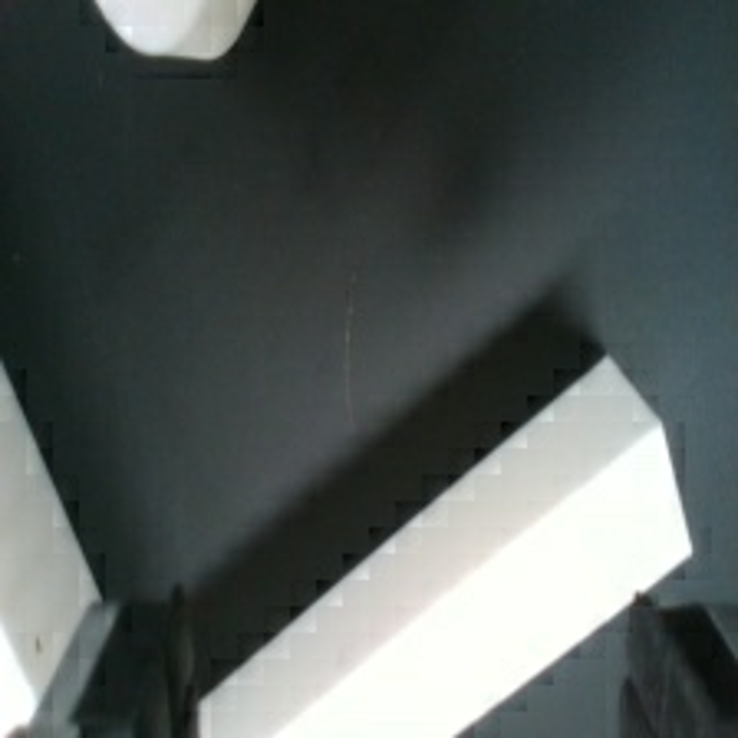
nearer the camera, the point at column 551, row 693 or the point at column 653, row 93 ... The point at column 653, row 93.
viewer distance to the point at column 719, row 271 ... 13.9 centimetres.
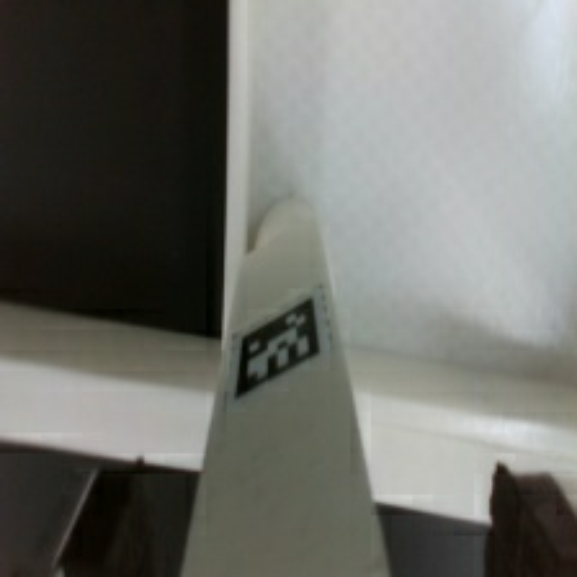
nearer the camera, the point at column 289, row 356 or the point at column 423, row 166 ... The point at column 289, row 356.
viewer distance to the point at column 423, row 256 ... 17.6 centimetres.
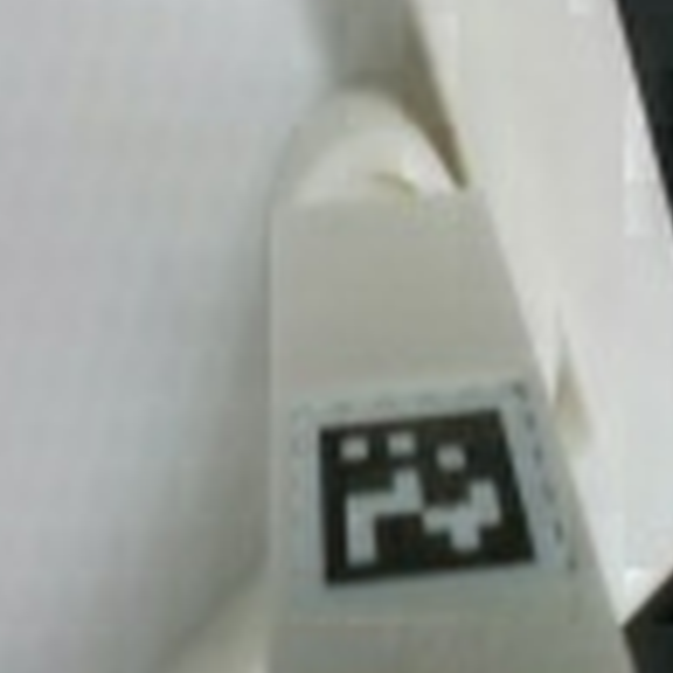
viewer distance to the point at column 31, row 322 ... 19.3 centimetres.
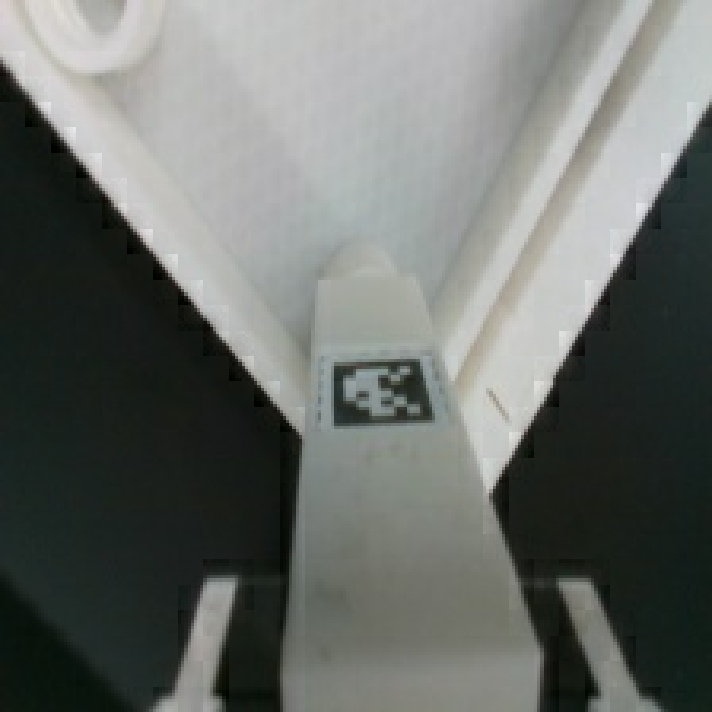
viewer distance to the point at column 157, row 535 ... 19.5 centimetres.
